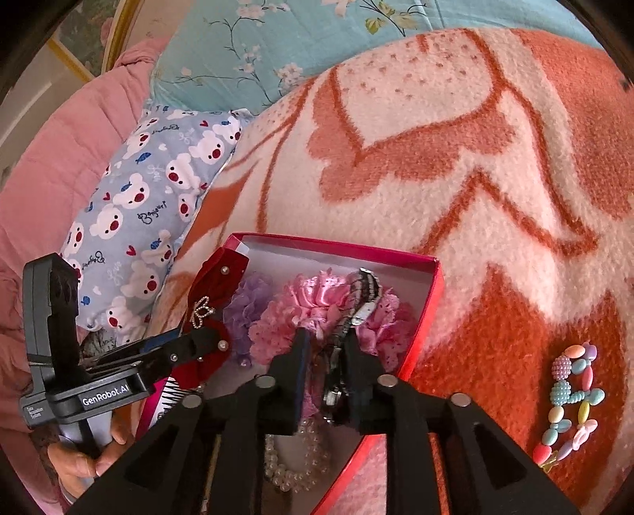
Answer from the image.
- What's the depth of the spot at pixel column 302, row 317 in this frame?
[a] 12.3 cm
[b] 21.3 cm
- [a]
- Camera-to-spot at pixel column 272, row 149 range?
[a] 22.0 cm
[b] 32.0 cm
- [b]
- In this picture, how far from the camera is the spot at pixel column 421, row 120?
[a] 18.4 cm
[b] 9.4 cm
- [a]
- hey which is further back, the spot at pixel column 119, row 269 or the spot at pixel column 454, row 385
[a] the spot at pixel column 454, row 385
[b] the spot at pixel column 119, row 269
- [b]
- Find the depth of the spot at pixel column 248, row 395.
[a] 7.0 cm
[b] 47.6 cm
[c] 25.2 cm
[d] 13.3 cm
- [a]
